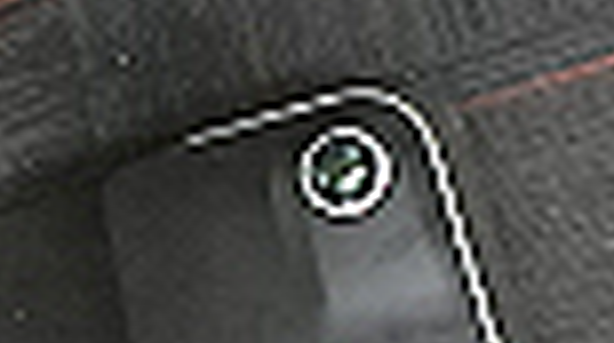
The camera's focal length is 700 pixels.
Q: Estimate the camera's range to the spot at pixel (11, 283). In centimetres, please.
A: It's 55.0cm away.
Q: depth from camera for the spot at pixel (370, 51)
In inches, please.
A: The camera is 29.6in from the spot at pixel (370, 51).
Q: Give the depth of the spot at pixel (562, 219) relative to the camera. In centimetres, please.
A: Maybe 70.8cm.
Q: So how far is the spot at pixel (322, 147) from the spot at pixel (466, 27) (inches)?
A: Best guess: 13.1in.
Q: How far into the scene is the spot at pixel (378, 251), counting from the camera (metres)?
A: Roughly 0.451m from the viewpoint.
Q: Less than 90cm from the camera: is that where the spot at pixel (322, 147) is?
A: Yes.
